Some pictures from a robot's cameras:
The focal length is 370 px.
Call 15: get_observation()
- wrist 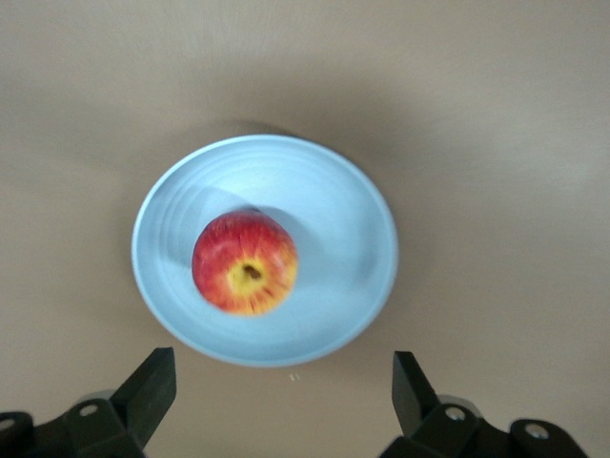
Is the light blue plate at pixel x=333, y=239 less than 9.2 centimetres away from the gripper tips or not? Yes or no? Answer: No
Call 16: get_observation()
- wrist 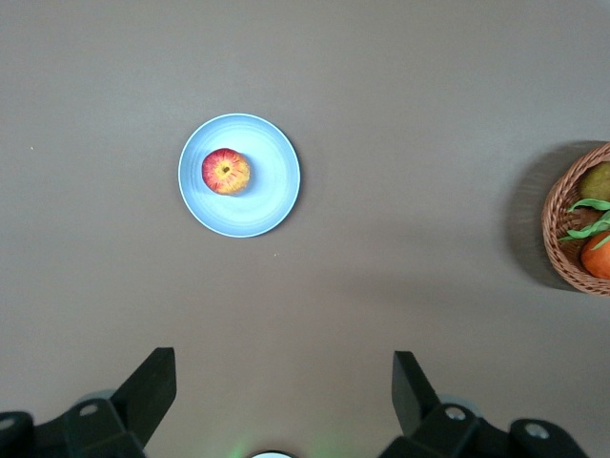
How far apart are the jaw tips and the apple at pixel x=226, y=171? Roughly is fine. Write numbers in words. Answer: Forty-four centimetres
